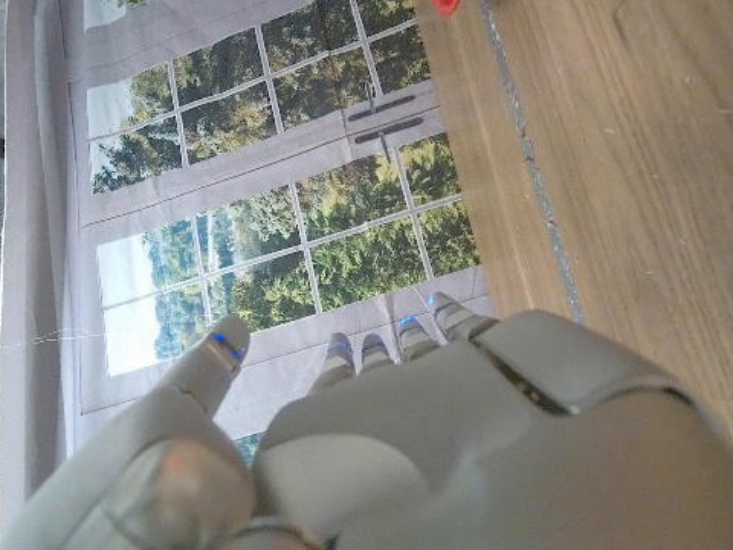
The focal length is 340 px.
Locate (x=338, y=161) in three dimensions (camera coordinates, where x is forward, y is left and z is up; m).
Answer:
(0.631, 0.053, 0.191)

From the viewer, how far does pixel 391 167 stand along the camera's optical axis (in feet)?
2.02

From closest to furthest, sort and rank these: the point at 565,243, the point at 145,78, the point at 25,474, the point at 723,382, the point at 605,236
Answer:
the point at 723,382 < the point at 605,236 < the point at 565,243 < the point at 25,474 < the point at 145,78

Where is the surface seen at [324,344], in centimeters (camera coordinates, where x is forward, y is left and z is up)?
(57.1, 7.1, -10.7)

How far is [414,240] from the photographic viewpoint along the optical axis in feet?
1.94

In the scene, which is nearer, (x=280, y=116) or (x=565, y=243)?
(x=565, y=243)

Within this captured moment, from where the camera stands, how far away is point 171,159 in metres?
0.67

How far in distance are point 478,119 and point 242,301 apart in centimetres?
45.5

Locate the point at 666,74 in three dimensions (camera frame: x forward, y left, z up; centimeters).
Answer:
(16.8, -14.4, 8.9)

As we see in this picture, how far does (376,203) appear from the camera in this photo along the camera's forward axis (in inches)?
23.97

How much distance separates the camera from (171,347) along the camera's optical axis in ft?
1.96

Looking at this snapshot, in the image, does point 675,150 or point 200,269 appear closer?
point 675,150

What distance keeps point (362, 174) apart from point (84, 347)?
58.1 centimetres

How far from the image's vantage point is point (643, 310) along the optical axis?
0.22 m

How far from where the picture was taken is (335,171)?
628 millimetres

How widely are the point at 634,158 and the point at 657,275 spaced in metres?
0.06

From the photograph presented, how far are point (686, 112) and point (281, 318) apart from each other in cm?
53.6

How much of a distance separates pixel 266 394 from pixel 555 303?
44.9 centimetres

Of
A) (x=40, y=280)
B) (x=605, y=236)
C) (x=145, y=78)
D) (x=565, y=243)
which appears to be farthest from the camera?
(x=145, y=78)

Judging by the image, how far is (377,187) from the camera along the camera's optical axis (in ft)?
2.01

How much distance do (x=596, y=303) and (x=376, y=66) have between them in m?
0.57

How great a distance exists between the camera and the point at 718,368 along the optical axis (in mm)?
172

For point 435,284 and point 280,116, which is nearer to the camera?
point 435,284
